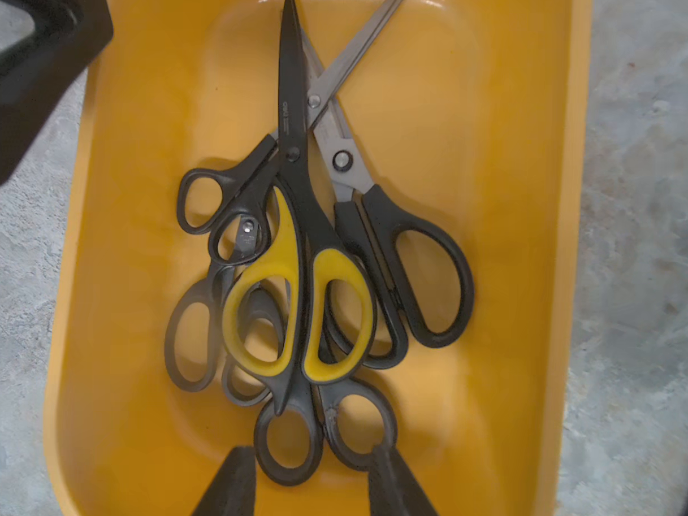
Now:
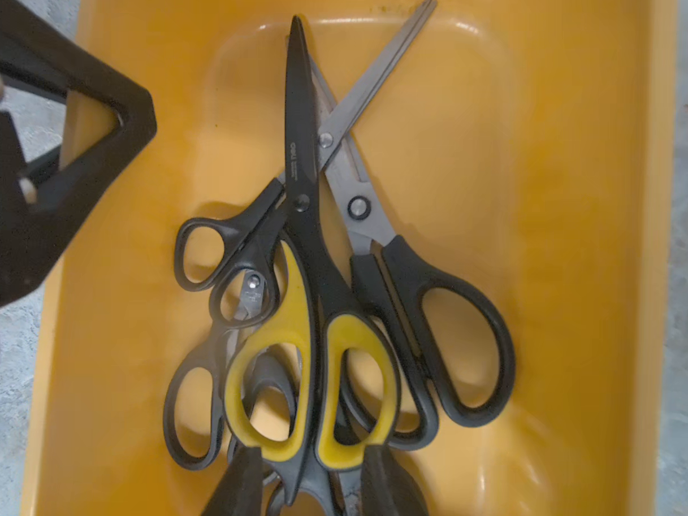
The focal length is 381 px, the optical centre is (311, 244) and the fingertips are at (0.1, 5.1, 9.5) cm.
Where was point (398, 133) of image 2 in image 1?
[378, 99]
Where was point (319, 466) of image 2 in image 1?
[304, 382]
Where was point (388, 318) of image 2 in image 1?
[366, 256]
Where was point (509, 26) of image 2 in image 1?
[471, 4]
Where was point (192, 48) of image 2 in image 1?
[197, 16]
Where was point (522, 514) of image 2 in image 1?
[476, 423]
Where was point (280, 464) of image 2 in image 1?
[270, 378]
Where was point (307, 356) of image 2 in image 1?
[296, 287]
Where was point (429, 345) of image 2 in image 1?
[402, 279]
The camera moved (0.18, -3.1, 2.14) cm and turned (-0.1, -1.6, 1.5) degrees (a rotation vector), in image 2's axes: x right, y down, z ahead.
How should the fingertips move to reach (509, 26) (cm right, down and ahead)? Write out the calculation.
Same point in image 1: (471, 4)
Lens distortion: small, but non-square pixels can throw off triangulation
Depth ≈ 14.5 cm
Right of the camera ≈ 7.6 cm
Down from the camera ≈ -7.8 cm
From the fingertips = (right, down, depth) - fingertips = (7.6, -7.8, 14.5) - (0.1, 5.1, 9.5) = (7.5, -12.9, 5.0) cm
Would the fingertips close on that exact spot? no
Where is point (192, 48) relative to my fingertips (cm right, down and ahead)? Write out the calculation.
Same point in image 1: (197, 16)
Lens distortion: small, but non-square pixels can throw off triangulation
Depth ≈ 16.2 cm
Right of the camera ≈ -5.1 cm
Down from the camera ≈ -7.8 cm
From the fingertips = (right, down, depth) - fingertips = (-5.1, -7.8, 16.2) - (0.1, 5.1, 9.5) = (-5.2, -12.9, 6.7) cm
Would the fingertips close on that exact spot? no
